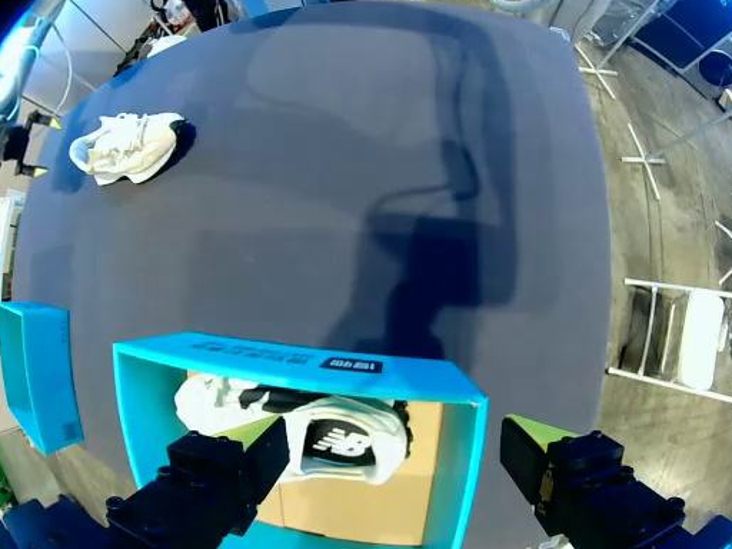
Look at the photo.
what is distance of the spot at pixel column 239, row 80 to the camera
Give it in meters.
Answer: 0.414m
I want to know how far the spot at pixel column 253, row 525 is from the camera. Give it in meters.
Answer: 0.318m
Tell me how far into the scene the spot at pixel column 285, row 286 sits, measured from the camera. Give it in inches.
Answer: 14.4in
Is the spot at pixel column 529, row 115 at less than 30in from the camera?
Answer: Yep
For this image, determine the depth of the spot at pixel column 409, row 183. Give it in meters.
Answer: 0.364m
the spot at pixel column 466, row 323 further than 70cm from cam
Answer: Nope
